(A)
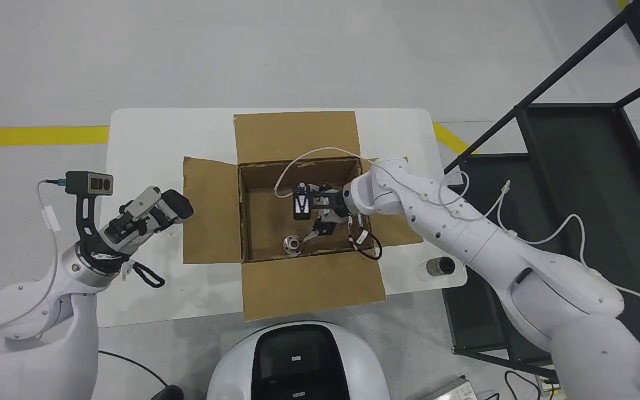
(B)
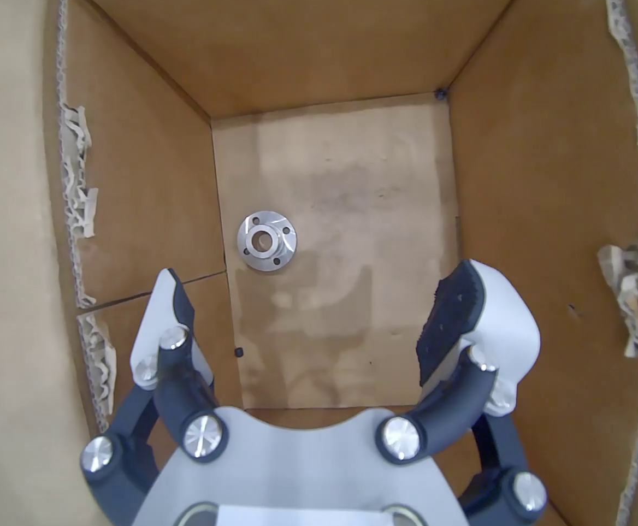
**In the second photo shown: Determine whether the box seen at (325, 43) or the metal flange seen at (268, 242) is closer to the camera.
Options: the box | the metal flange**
the box

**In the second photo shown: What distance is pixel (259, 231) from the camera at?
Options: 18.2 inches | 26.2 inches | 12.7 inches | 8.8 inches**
8.8 inches

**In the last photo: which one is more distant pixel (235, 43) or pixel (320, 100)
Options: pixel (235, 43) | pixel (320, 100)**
pixel (320, 100)

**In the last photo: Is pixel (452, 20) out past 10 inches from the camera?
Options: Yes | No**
No

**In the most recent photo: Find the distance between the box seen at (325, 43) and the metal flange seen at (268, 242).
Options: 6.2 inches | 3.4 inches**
6.2 inches

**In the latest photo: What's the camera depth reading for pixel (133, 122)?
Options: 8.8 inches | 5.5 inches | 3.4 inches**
5.5 inches

